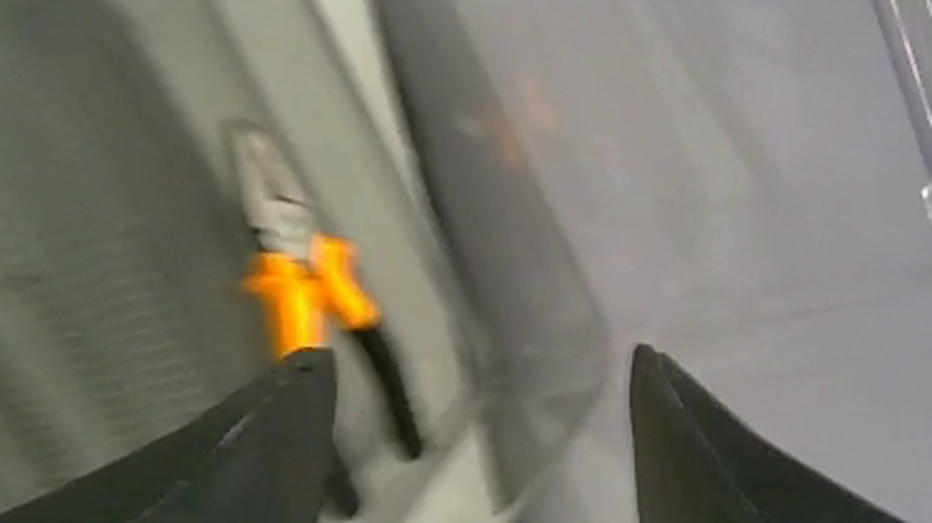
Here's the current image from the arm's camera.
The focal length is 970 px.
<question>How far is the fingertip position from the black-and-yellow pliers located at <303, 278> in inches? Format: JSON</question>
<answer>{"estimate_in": 7.9}</answer>
